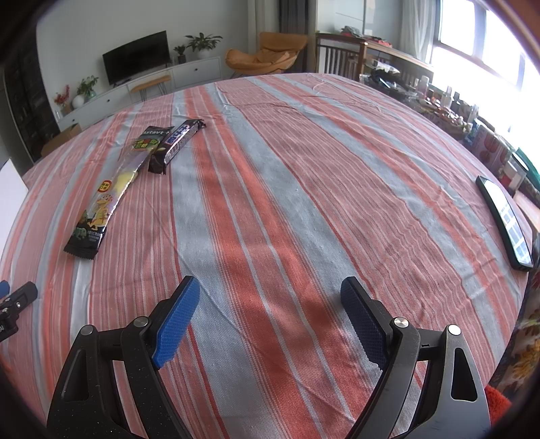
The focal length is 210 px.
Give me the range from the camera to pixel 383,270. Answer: 132 mm, roughly.
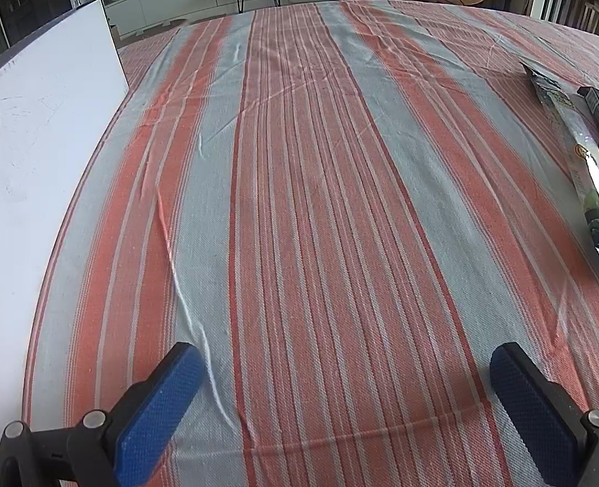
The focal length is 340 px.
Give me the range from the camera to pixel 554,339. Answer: 106 mm, roughly.
